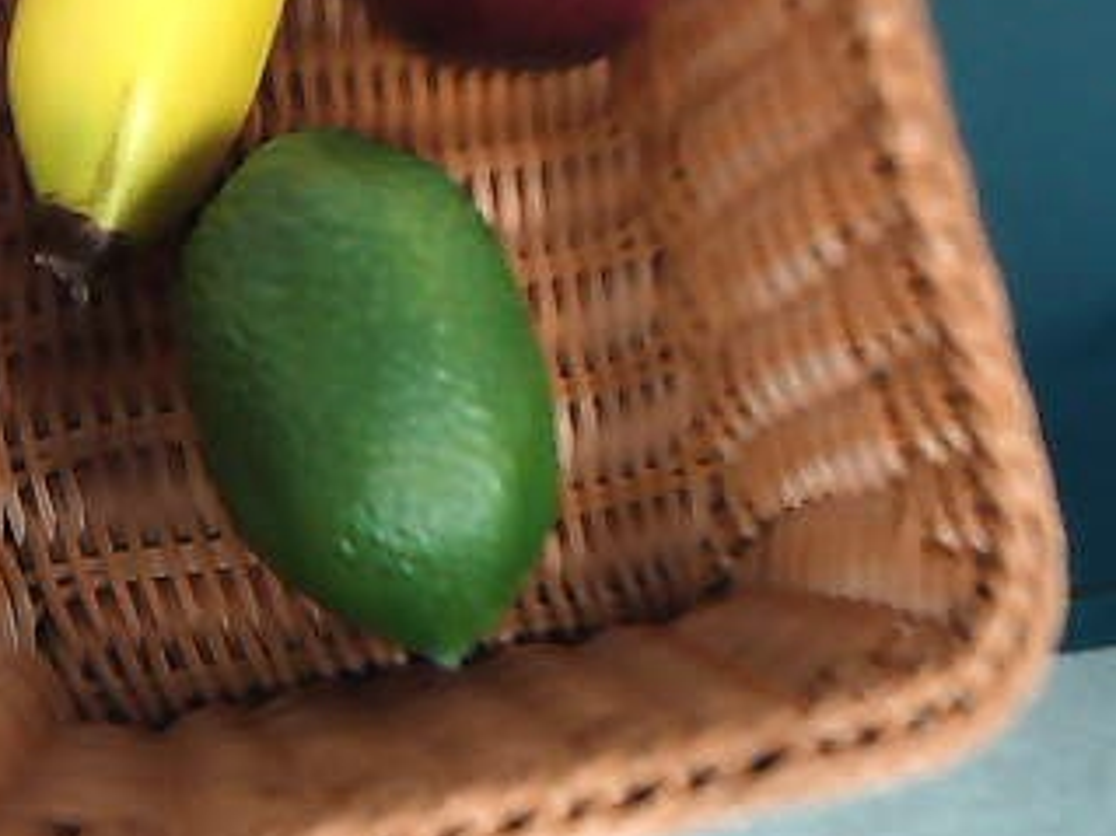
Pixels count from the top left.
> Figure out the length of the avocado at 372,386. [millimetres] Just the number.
88
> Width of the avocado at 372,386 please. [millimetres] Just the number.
57
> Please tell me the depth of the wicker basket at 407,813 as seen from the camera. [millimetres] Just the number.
228
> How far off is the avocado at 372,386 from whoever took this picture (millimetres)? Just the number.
241
